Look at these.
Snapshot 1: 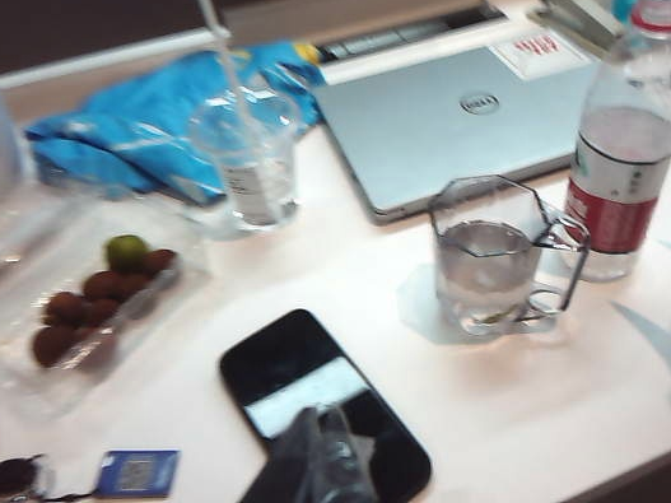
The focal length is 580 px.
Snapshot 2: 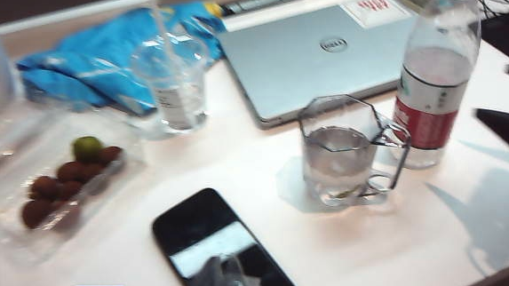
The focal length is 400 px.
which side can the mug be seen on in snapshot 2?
Right.
